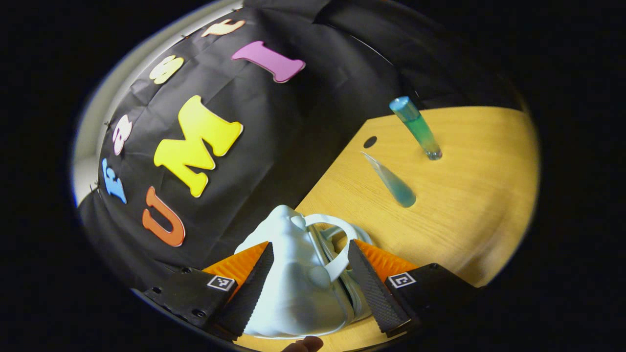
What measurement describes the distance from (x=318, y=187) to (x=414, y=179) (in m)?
0.326

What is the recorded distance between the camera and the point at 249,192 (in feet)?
1.629

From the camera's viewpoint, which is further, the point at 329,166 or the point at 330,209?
the point at 329,166

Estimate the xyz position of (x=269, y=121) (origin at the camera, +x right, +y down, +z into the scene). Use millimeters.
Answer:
(-139, -207, 461)

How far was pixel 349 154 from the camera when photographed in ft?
1.649

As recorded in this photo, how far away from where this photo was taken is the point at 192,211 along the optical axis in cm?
46.4

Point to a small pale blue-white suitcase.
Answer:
[293,278]

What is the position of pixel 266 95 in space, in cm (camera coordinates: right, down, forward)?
(-15.3, -31.7, 44.1)

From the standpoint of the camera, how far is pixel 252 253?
108 millimetres

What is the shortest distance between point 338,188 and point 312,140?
20.9 cm

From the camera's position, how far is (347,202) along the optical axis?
0.367 meters

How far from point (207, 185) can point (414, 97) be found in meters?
0.901

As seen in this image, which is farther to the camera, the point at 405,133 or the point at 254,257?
the point at 405,133

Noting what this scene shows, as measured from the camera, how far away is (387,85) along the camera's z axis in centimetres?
44.9

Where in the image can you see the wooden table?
(465, 206)

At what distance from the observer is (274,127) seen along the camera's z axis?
0.470 meters

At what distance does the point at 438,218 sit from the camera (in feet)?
0.551

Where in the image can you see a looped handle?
(337,244)

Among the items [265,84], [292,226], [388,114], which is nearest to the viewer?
[292,226]

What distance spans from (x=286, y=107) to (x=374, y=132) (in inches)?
12.20
